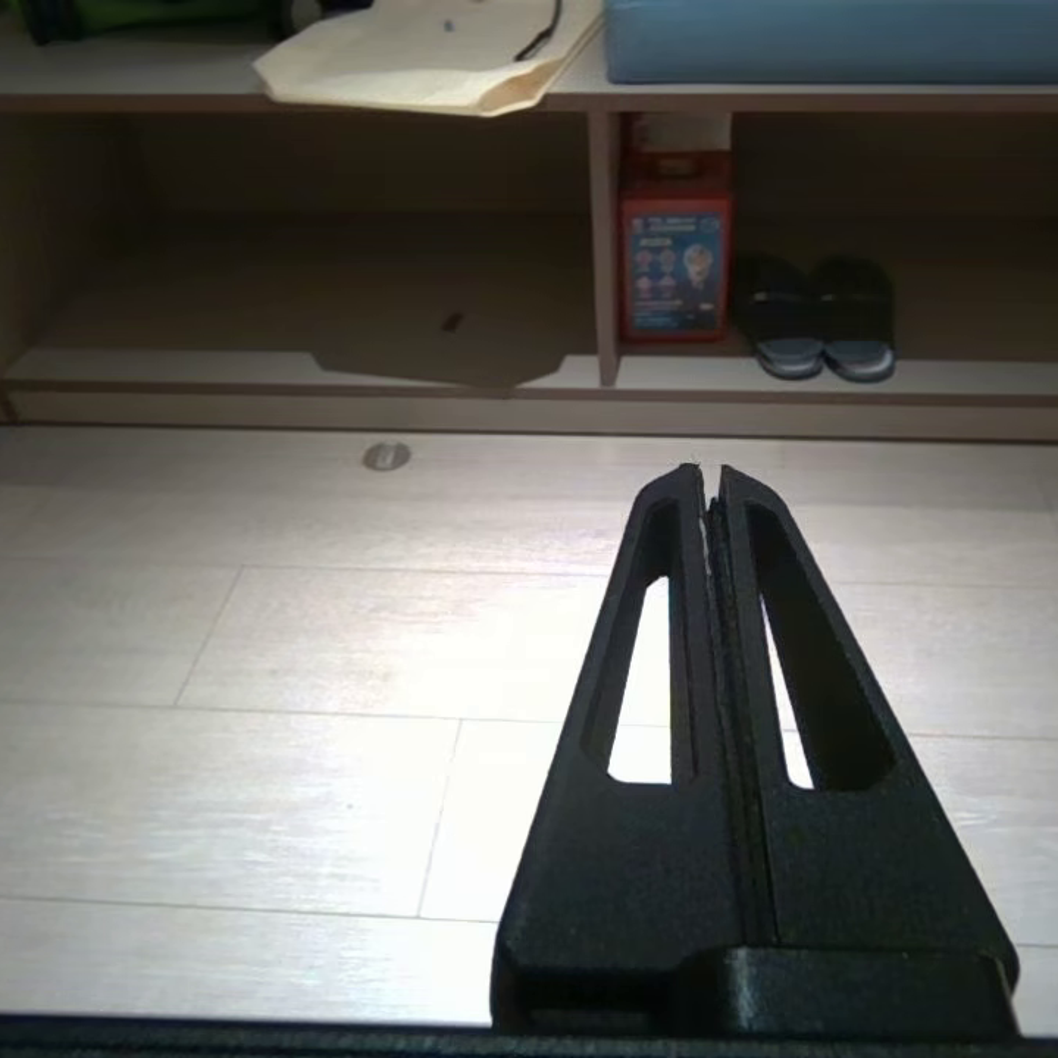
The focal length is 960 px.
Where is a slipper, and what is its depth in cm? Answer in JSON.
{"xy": [773, 299], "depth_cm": 125.7}
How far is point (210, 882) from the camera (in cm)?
79.6
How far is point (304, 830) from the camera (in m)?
0.830
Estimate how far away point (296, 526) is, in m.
1.114
